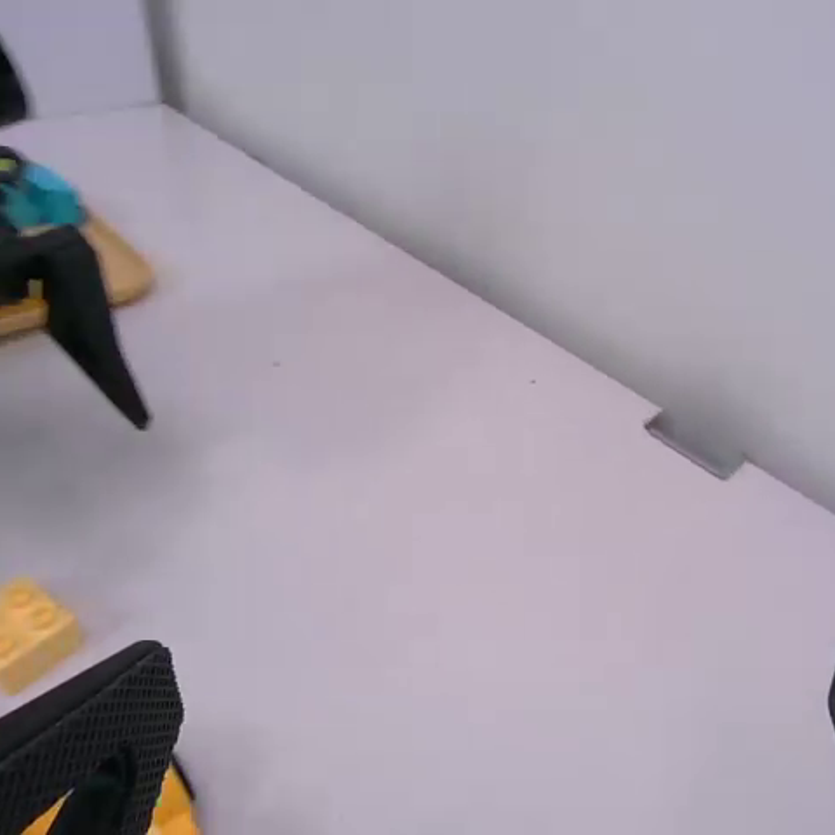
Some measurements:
how far left or right do the fingers have to go to be in line with the block at pixel (18, 634)
194 millimetres left
In gripper-forward terms, how far away is the block at pixel (18, 634) from the tips?
About 136 millimetres
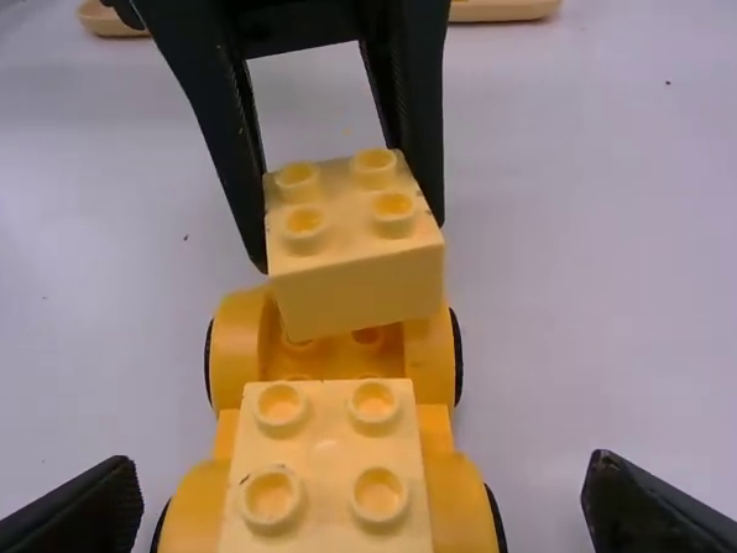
how far left or right do the fingers have to go to be in line with the light yellow block at pixel (325, 510)
5 millimetres left
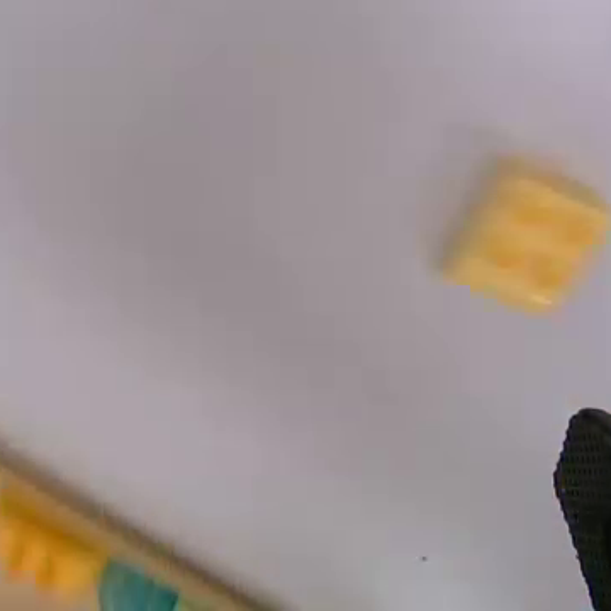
how far left or right do the fingers have to go to be in line with the small yellow plastic block at pixel (521, 250)
87 millimetres right
